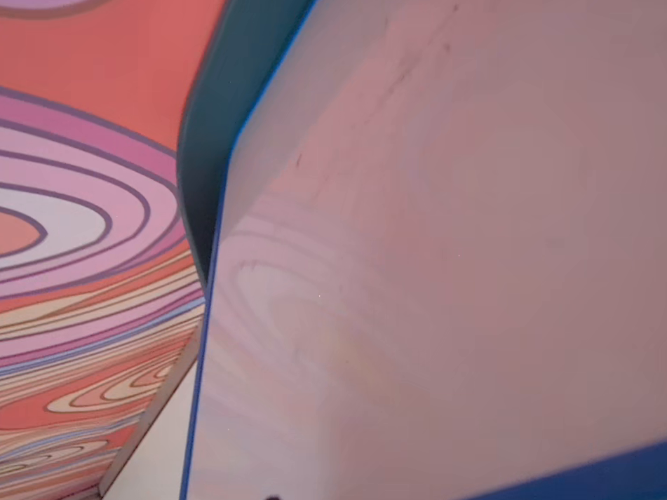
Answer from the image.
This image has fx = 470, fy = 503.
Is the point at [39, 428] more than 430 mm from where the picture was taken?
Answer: yes
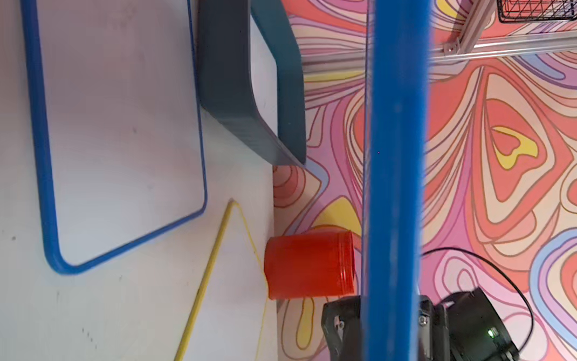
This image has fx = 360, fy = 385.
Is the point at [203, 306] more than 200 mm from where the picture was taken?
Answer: yes
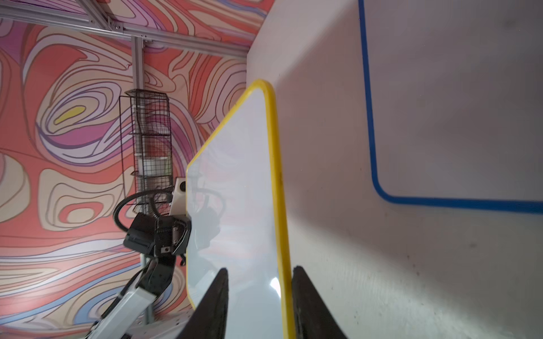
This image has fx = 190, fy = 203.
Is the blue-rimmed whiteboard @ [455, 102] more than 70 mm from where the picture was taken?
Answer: yes
